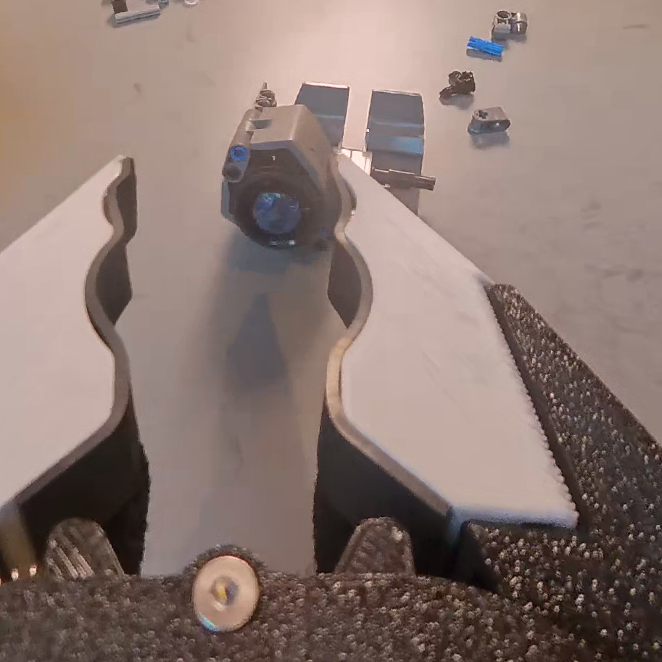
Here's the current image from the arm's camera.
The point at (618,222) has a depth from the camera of 0.232 m.
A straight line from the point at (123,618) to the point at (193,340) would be 0.146 m long.
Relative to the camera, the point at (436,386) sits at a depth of 0.083 m.
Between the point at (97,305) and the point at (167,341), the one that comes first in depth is the point at (97,305).
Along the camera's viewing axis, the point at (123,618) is 0.053 m out.
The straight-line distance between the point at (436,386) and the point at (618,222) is 0.181 m.
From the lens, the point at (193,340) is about 0.194 m away.
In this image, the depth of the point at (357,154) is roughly 0.214 m.
